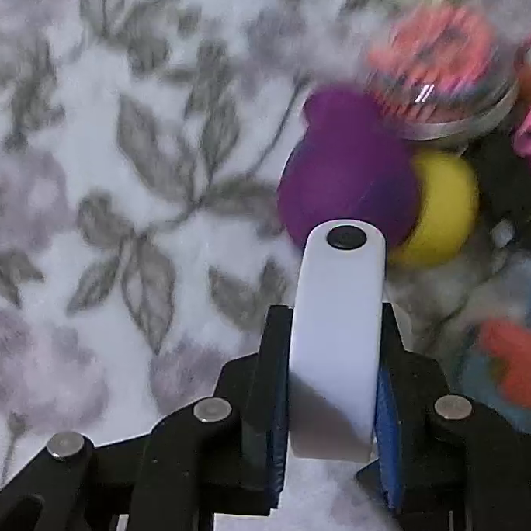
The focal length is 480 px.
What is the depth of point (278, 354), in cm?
9.4
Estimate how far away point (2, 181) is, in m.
0.17
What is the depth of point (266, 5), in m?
0.24
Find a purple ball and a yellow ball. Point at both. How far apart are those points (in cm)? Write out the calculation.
Purple ball: pixel (349, 169), depth ~ 15.1 cm
Yellow ball: pixel (449, 183), depth ~ 16.9 cm
Offset in the image plane ~ 3.7 cm
Depth offset = 16.9 - 15.1 = 1.8 cm
Distance = sqrt(offset in the image plane**2 + depth offset**2) = sqrt(3.7**2 + 1.8**2) = 4.1 cm
